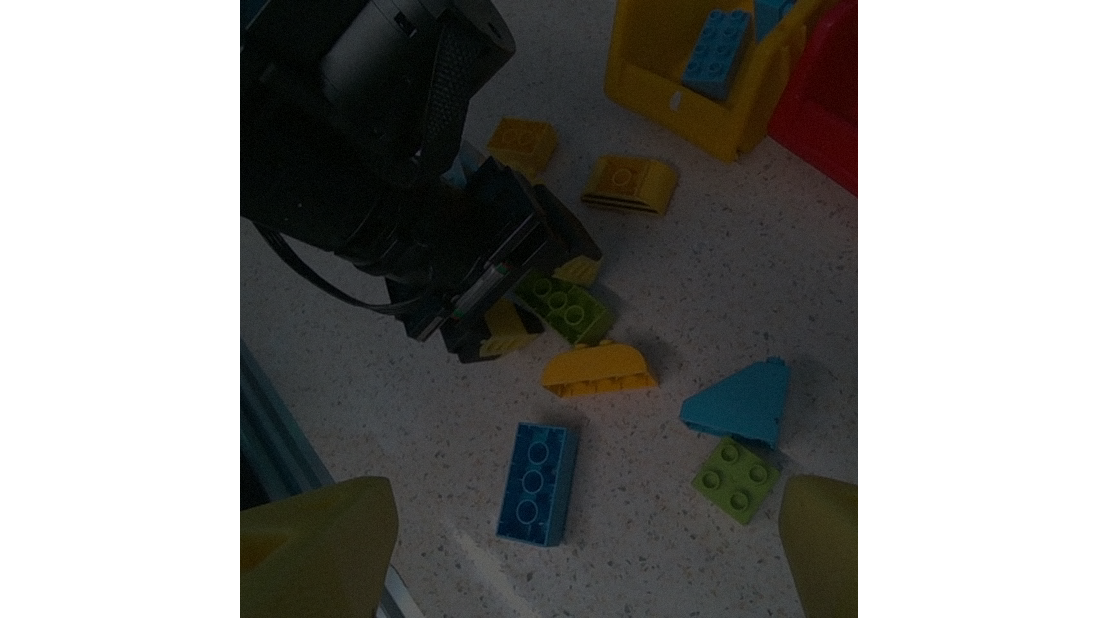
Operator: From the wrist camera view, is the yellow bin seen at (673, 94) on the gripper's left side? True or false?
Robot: False.
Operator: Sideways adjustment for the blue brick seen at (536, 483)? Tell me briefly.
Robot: Looks like 2.6 cm left.
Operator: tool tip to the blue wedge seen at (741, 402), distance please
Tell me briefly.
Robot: roughly 17.6 cm
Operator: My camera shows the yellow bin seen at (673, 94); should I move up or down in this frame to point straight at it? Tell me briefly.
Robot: Should be up.
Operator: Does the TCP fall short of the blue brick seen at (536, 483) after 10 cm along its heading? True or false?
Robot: True.
